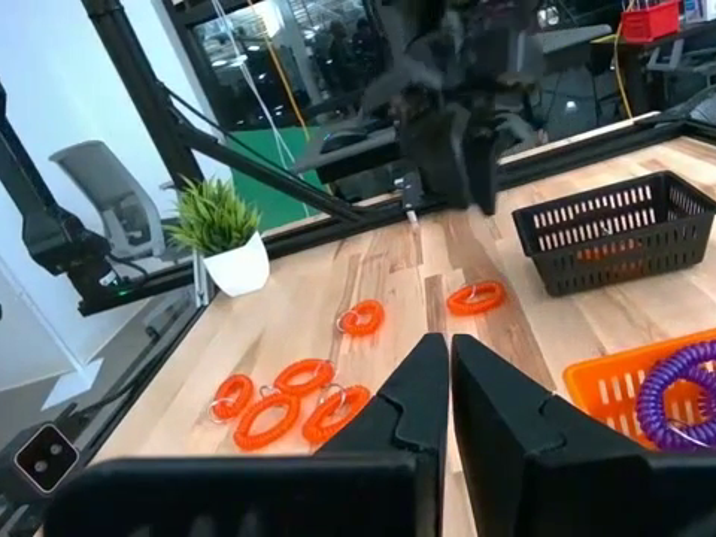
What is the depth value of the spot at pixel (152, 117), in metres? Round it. I'd estimate 0.73 metres.
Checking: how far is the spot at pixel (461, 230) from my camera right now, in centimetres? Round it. The depth is 64 centimetres.
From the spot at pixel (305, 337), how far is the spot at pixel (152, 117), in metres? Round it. About 0.43 metres apart.
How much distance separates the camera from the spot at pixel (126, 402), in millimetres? About 535 millimetres.
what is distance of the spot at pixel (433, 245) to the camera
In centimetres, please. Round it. 63 centimetres or so.
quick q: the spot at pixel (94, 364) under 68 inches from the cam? nope
